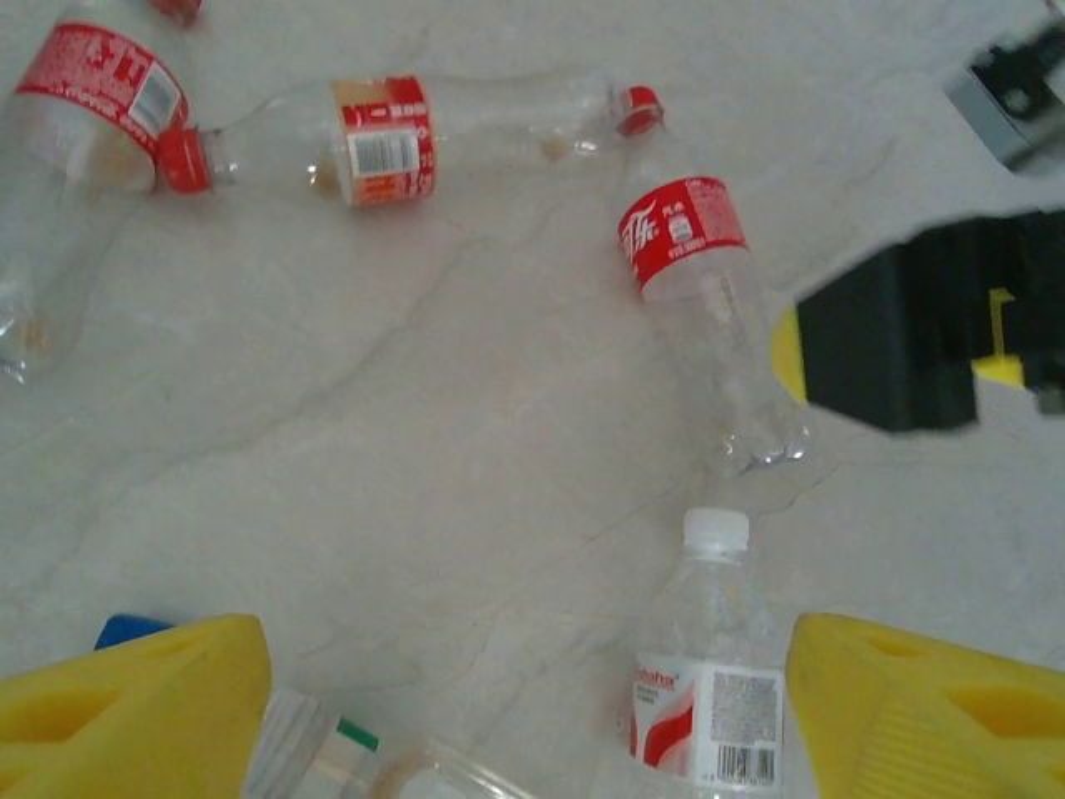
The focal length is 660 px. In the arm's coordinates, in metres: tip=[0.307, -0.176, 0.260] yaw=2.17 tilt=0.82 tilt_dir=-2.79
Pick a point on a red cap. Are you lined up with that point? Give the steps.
Red cap: pixel (183, 162)
Where the gripper would land, going straight down: (398, 632)
Error right in the picture: about -0.116 m
Error up in the picture: about 0.211 m
Picture right, in the arm's axes = (cos(yaw), sin(yaw)) = (cos(2.17), sin(2.17)) = (-0.564, 0.826)
Picture up, in the arm's axes = (-sin(yaw), cos(yaw)) = (-0.826, -0.564)
Move = error right * picture right + error up * picture up = -0.116 * (-0.564, 0.826) + 0.211 * (-0.826, -0.564) = (-0.109, -0.215) m
Target = tip + move = (0.307, -0.176) + (-0.109, -0.215) = (0.198, -0.391) m
Distance to move = sqrt((-0.109)^2 + (-0.215)^2) = 0.241 m
Lined up (within 0.02 m)? 0.241 >= 0.02, so no
